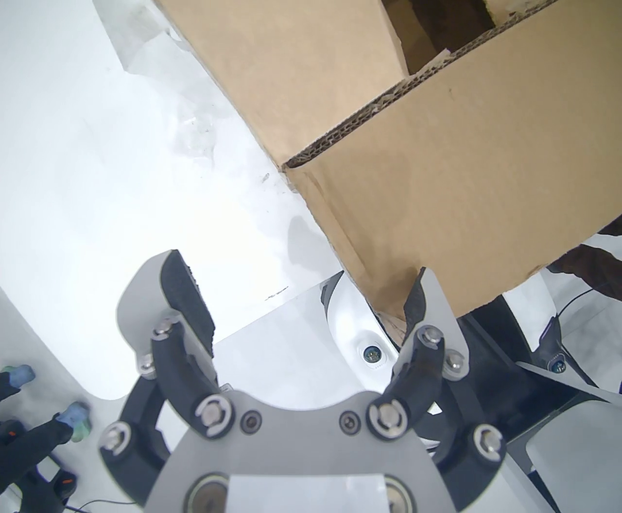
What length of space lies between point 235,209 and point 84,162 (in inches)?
7.83

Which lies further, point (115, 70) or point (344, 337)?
point (344, 337)

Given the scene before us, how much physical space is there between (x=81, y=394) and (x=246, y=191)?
1.461 m

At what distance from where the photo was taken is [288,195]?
0.927 ft

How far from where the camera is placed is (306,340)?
3.238 ft

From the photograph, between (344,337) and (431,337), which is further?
(344,337)

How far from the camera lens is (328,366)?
101.1cm

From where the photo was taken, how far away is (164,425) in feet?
3.555

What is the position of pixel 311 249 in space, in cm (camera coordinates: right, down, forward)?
(1.2, -1.1, 29.7)

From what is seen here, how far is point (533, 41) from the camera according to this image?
96mm

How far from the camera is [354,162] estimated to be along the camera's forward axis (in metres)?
0.131

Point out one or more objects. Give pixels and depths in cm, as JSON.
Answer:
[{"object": "bare counter", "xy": [97, 170], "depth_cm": 27.3}, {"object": "box", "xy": [437, 170], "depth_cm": 11.8}]

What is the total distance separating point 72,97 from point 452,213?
1.375 feet

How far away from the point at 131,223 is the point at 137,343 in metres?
0.276

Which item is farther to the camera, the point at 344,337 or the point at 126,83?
the point at 344,337

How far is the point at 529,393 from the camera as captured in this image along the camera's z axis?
55.1 centimetres

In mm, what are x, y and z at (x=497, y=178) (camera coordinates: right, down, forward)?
(107, -44, 121)

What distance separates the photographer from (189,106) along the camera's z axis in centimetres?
25.9
